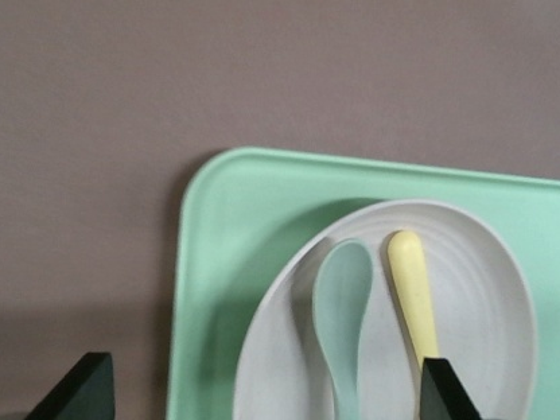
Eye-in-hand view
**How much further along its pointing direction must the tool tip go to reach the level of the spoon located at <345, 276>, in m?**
Around 0.104 metres forward.

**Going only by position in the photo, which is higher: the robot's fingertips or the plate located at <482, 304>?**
In the photo, the plate located at <482, 304> appears higher than the robot's fingertips.

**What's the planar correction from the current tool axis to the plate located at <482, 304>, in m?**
You'd move 0.122 metres right and 0.023 metres down.

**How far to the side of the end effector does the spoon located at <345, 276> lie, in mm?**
About 33 millimetres right.

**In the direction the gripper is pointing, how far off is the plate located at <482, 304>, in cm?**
15.4 centimetres more.

